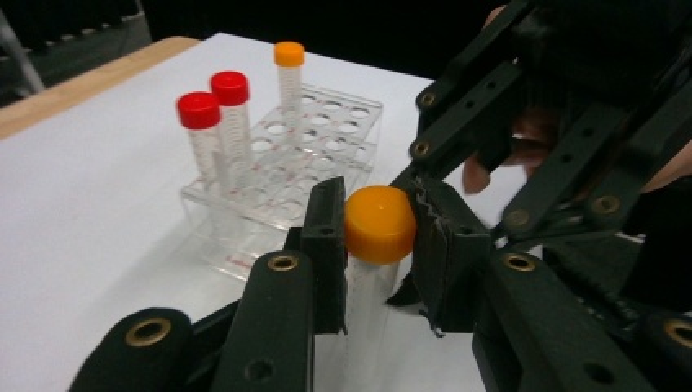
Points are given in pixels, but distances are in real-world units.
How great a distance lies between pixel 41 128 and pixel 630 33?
1.551ft

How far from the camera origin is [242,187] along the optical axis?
21.6 cm

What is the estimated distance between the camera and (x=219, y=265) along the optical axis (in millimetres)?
255

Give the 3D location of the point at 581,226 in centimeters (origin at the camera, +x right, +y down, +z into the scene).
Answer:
(6.8, 0.9, 10.1)

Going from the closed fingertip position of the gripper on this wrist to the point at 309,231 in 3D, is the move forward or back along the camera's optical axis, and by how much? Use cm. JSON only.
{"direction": "back", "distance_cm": 3.5}

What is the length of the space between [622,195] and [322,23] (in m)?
0.96

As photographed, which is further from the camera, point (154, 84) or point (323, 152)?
point (154, 84)

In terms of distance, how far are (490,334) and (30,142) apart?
1.441 feet

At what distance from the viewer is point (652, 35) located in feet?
0.34

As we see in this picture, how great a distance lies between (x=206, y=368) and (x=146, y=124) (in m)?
0.38

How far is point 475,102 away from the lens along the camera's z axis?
0.444 feet

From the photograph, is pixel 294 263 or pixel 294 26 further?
pixel 294 26

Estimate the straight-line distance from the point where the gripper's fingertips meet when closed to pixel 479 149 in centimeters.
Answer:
6.4

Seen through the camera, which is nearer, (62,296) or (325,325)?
(325,325)

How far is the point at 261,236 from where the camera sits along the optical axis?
0.720ft

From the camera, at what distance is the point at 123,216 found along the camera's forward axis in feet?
0.93

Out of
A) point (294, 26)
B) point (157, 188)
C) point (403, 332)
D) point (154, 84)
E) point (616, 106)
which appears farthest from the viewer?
point (294, 26)

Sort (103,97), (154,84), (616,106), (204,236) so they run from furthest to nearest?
(154,84) → (103,97) → (204,236) → (616,106)

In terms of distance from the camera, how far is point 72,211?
0.931ft

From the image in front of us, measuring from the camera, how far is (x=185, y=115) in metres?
0.17

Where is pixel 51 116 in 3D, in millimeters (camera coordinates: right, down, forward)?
(-344, -93, 411)

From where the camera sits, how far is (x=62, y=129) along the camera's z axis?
36.1 centimetres

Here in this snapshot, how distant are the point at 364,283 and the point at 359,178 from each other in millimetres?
233

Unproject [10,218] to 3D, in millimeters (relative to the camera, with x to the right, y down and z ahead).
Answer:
(-262, 17, 275)

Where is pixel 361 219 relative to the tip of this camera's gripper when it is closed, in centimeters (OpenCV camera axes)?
(-0.5, -0.1, -1.7)

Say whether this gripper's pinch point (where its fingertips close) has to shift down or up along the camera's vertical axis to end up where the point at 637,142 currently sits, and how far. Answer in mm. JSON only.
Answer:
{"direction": "up", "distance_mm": 23}

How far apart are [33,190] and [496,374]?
14.81 inches
